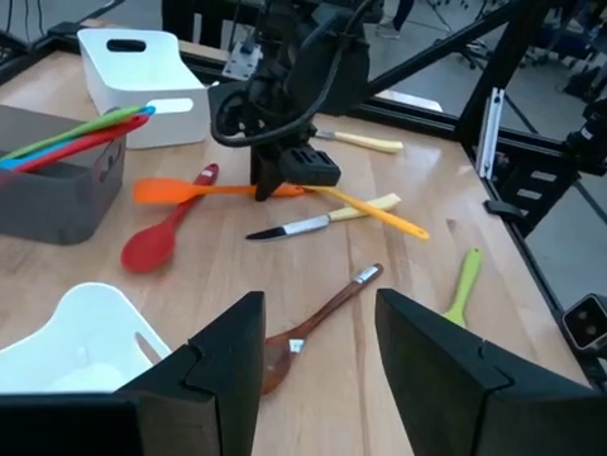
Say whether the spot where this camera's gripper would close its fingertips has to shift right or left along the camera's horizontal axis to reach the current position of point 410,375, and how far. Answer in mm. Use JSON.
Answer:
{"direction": "right", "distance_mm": 18}

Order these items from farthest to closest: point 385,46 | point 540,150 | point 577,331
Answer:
point 385,46, point 540,150, point 577,331

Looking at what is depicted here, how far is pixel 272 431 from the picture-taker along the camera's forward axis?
11.03 inches

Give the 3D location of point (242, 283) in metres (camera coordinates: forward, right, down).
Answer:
(0.379, -0.058, 0.051)

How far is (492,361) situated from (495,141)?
2.302 feet

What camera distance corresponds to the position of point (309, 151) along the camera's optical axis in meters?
0.41

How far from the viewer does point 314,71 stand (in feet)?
1.05

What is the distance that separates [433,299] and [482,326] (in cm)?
5.2

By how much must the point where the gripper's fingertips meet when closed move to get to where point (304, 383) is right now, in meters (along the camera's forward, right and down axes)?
(0.205, -0.003, 0.099)

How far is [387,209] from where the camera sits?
524 mm

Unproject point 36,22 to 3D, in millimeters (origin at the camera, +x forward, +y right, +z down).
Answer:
(2768, -1889, -1453)

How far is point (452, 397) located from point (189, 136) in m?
0.51

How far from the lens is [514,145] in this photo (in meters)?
0.76

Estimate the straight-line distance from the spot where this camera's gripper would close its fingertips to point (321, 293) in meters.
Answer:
0.29

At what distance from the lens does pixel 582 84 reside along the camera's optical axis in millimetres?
4543

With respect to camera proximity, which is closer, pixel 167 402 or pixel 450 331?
pixel 167 402

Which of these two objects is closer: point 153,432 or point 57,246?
point 153,432

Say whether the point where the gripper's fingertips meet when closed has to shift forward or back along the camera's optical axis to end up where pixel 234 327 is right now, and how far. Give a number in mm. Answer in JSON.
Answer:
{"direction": "back", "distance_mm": 29}

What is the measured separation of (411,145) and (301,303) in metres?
0.42

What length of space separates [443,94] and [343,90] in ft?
11.18

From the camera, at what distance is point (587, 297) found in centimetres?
42.0

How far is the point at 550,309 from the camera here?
46.1cm

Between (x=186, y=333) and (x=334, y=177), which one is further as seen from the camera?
(x=334, y=177)

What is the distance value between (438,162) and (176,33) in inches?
28.63

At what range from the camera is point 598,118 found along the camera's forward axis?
2.491ft

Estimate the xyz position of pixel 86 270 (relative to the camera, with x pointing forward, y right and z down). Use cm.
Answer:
(34.5, -19.0, 3.7)

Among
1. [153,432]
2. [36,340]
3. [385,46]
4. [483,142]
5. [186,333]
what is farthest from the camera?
[385,46]
